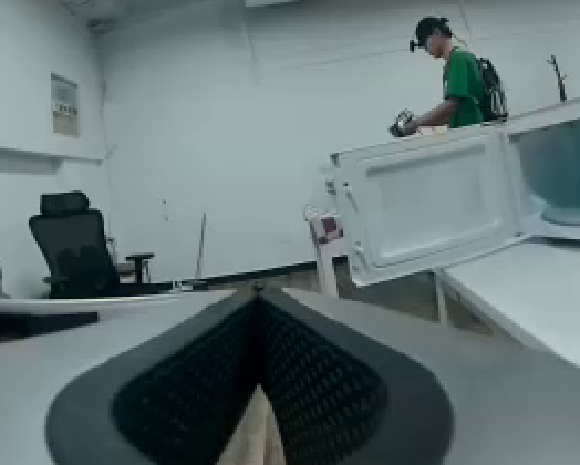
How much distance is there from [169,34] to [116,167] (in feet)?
5.311

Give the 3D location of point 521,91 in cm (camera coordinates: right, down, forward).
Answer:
(269.1, -143.0, 320.3)

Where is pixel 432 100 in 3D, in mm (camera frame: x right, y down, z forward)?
(1547, -1321, 3227)

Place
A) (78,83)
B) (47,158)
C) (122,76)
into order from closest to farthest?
1. (47,158)
2. (78,83)
3. (122,76)

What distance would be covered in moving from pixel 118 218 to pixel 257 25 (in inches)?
102.79

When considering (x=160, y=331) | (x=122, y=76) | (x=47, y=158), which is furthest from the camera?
(x=122, y=76)

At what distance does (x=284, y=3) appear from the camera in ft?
10.039

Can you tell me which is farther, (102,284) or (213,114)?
(213,114)

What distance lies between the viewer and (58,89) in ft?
7.970

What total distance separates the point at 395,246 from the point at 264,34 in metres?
3.320

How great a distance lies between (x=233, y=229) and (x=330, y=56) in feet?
6.824

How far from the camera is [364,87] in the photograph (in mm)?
3209

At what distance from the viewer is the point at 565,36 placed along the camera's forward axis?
308.6 centimetres

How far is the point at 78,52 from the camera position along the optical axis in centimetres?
271.2

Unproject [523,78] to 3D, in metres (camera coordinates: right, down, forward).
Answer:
(2.753, -1.589, 3.180)

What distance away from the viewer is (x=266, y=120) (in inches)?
128.04

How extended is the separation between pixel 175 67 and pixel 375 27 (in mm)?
2260

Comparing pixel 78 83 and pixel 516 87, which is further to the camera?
pixel 516 87

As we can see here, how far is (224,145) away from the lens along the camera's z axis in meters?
3.283

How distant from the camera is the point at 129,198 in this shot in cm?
334.8

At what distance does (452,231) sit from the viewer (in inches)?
23.93

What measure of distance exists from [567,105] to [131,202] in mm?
3621

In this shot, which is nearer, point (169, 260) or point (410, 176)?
point (410, 176)
